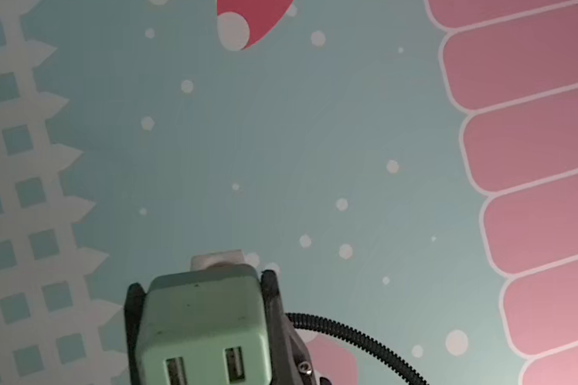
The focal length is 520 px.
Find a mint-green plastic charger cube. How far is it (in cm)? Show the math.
Pixel: (204, 325)
Endpoints: (136, 349), (266, 327)
Apparent size = √((266 − 136)² + (349 − 327)²) = 132 px
Physical size ≈ 4.1 cm
Depth = focal length × physical size ÷ apparent size = 520 × 4.1 ÷ 132 = 16.2 cm
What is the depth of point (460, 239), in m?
0.67
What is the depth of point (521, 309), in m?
0.68
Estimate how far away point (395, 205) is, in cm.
66.5
